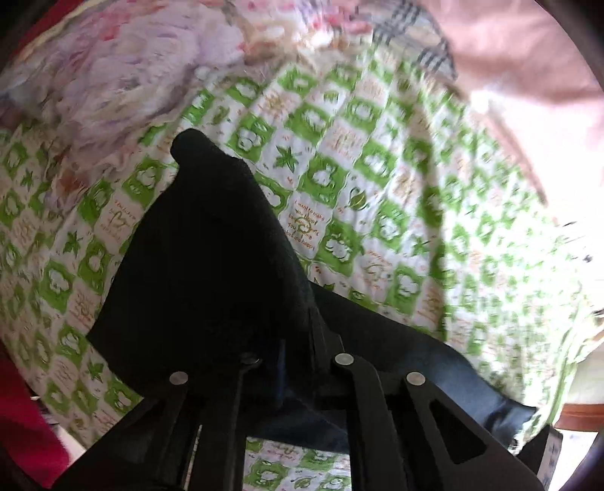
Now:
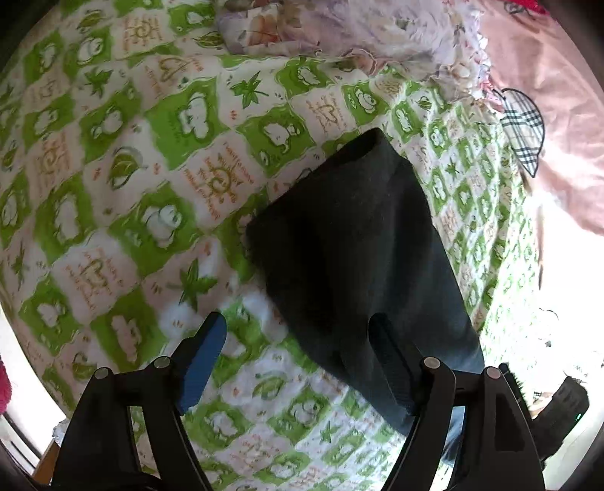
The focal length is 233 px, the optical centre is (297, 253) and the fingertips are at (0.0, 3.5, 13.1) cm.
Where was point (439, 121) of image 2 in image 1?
[246, 118]
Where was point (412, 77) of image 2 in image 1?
[195, 102]
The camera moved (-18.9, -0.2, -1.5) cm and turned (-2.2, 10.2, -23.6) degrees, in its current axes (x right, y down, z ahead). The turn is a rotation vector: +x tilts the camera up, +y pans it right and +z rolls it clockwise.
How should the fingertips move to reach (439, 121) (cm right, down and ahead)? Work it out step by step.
Same point in image 1: (246, 118)
Lens distortion: too large to triangulate
Depth by eye ≈ 20.2 cm
Right of the camera ≈ 16.7 cm
Down from the camera ≈ -15.4 cm
Offset = (right, down, depth) − fingertips = (16.7, -15.4, 20.2) − (0.0, 3.5, 13.1) = (16.7, -18.9, 7.1) cm
Between the fingers? no
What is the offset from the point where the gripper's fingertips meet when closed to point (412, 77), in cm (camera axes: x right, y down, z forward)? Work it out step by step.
Same point in image 1: (195, 102)
Lens distortion: too large to triangulate
Depth by eye ≈ 17.9 cm
Right of the camera ≈ 12.8 cm
Down from the camera ≈ -19.5 cm
Offset = (right, down, depth) − fingertips = (12.8, -19.5, 17.9) − (0.0, 3.5, 13.1) = (12.8, -23.0, 4.8) cm
Between the fingers? no
